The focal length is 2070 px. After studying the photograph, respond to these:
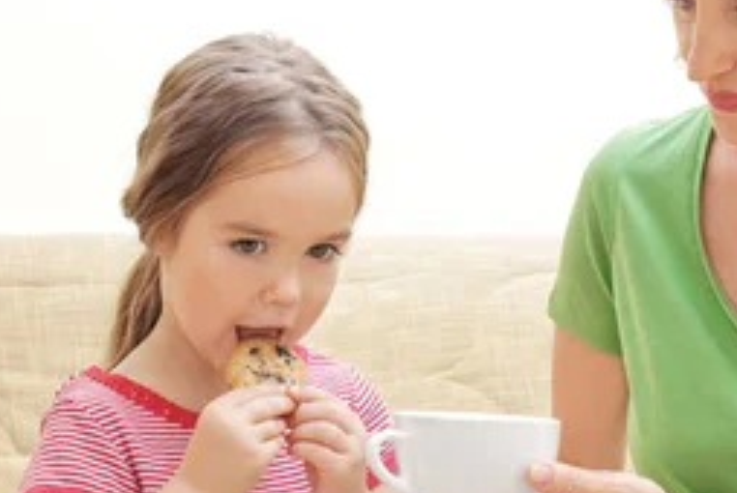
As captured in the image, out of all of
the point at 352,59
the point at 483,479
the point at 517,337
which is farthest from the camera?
the point at 352,59

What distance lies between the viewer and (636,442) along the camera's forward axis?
181cm

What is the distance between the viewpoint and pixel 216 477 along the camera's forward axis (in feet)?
4.95

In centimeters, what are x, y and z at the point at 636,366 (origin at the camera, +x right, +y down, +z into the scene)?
(23, 10, 178)

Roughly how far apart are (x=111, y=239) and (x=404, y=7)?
2.35 ft

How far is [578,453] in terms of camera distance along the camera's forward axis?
1.84 meters

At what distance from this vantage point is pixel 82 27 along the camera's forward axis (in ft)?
9.30

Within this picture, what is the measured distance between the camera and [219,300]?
5.20 ft

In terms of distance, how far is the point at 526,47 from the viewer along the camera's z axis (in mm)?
3100

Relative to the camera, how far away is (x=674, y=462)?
1748 mm

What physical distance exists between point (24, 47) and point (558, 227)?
84 centimetres

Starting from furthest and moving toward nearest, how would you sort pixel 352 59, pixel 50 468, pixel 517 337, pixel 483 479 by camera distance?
pixel 352 59
pixel 517 337
pixel 50 468
pixel 483 479

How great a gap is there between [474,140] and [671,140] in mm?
1237

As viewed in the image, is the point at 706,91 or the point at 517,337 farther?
the point at 517,337

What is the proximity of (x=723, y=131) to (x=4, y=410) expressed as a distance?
3.26ft

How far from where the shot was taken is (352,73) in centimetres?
298

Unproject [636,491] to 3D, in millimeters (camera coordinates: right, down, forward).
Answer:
(188, 172, 1450)

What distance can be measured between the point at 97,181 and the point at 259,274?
50.4 inches

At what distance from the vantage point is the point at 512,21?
310 centimetres

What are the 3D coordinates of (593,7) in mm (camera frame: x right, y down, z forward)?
(339, -361, 3146)

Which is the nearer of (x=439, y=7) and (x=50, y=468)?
(x=50, y=468)

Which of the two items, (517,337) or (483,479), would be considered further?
(517,337)

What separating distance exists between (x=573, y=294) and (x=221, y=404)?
0.44 m
